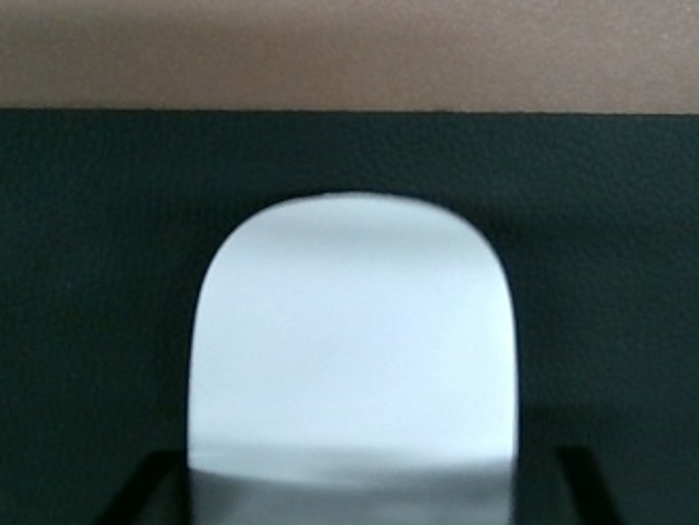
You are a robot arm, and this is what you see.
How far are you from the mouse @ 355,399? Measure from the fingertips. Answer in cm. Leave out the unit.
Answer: 3.1
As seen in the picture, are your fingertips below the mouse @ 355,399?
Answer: yes
